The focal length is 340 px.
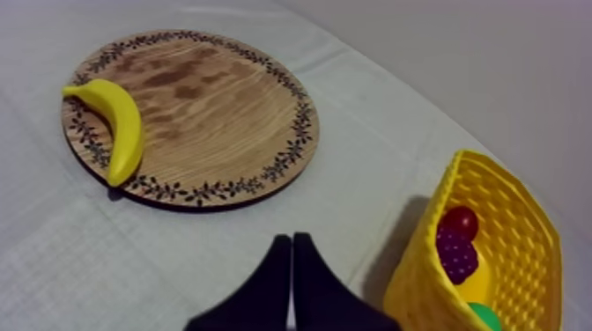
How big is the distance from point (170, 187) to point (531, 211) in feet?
1.283

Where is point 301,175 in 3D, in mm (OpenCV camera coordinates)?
(-4, 9, 366)

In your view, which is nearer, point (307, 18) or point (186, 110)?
point (186, 110)

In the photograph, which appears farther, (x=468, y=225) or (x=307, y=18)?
(x=307, y=18)

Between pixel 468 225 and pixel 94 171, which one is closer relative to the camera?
pixel 94 171

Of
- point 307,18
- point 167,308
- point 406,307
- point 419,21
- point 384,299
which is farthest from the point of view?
point 307,18

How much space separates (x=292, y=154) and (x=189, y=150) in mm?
107

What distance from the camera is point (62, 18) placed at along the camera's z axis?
1.274 ft

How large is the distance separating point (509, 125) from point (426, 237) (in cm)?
45.5

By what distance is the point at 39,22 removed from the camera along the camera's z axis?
36.3cm

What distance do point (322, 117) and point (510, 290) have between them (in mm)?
324

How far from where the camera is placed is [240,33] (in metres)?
0.514

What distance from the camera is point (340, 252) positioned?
32.0 centimetres

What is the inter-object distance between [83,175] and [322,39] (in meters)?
0.482

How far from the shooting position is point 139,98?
0.349 m

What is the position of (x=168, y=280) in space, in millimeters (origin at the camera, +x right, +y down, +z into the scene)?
(-106, 88, 240)

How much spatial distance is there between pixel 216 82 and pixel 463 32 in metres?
0.431

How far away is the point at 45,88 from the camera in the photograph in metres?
0.302

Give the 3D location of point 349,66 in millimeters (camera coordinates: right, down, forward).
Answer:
(76, -174, 571)

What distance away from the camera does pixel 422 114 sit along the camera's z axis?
1.850ft

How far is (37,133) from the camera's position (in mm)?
265

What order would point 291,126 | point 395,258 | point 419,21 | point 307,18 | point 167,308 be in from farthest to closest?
point 307,18 > point 419,21 > point 291,126 > point 395,258 > point 167,308

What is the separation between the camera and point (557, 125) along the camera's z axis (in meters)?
0.506
